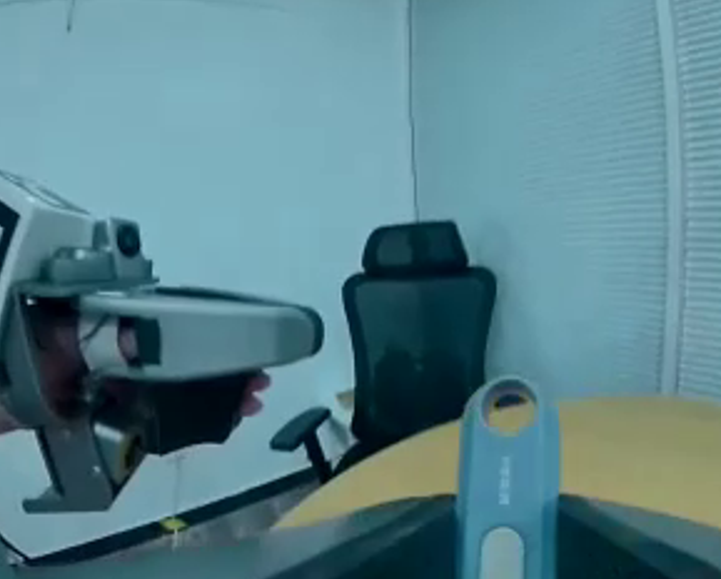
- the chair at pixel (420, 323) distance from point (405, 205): 61 cm
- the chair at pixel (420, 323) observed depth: 121 cm
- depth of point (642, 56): 64 cm
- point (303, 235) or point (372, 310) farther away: point (303, 235)
